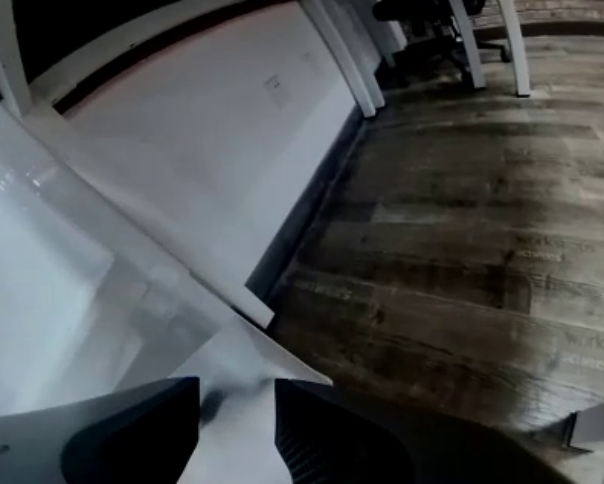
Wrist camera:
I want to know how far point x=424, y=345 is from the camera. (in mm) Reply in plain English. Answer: Relative to the camera, point x=424, y=345 sits at a depth of 393 mm.
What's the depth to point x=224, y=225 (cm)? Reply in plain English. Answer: Point x=224, y=225 has a depth from the camera of 53.0 cm.
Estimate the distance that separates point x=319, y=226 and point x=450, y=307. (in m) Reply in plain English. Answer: The Euclidean distance from point x=319, y=226 to point x=450, y=307 measures 0.427 m.
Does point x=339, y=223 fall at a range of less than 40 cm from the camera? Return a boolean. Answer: False
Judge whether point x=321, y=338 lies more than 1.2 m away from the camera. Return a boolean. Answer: False
